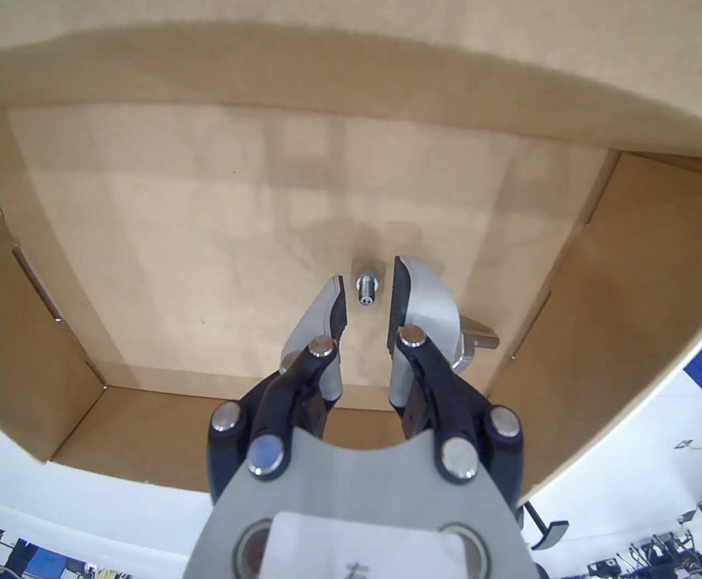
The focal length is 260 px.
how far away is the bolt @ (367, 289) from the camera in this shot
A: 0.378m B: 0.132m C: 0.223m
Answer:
B
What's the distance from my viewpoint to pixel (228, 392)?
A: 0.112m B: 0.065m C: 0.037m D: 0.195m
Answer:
D
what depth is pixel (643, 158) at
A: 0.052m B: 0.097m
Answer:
B
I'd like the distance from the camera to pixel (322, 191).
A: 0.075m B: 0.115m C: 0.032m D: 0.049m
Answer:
B
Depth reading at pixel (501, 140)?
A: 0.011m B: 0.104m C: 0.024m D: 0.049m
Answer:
B
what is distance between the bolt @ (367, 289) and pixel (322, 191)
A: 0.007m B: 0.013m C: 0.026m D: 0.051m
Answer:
D
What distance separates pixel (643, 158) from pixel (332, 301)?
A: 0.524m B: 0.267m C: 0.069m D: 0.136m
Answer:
D
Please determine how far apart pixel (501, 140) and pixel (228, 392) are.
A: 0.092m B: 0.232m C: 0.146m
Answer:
B
